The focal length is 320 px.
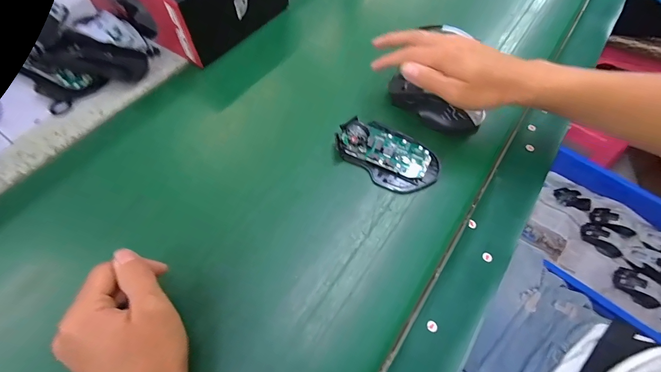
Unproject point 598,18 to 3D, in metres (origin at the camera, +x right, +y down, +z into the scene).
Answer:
(0.404, -0.252, 0.489)

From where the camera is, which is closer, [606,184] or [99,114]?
[99,114]

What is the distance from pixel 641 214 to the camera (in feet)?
3.001

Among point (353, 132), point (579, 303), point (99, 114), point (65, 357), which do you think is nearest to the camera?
point (65, 357)

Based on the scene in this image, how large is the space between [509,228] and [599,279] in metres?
0.766

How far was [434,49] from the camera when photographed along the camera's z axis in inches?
12.98

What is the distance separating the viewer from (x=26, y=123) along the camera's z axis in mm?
389

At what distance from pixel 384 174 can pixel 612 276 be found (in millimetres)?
878

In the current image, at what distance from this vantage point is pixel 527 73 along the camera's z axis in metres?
0.304

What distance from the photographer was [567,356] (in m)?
0.383

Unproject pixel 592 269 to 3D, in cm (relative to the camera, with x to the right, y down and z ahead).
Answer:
(69.7, 22.3, 86.2)

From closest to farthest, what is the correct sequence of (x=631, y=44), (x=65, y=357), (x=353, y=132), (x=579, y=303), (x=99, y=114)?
(x=65, y=357)
(x=353, y=132)
(x=99, y=114)
(x=579, y=303)
(x=631, y=44)

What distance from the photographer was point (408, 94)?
381mm

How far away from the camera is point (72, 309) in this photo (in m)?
0.216

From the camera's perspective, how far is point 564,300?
44.3 cm

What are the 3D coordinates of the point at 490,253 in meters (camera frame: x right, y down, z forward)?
(0.153, 0.064, 0.311)

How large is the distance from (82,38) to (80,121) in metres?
0.119

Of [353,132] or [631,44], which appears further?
[631,44]

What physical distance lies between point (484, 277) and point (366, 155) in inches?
6.53

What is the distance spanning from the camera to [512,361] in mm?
411

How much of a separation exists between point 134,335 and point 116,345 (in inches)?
0.43

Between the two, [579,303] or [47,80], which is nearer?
[47,80]

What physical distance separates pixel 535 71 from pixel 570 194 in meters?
0.829
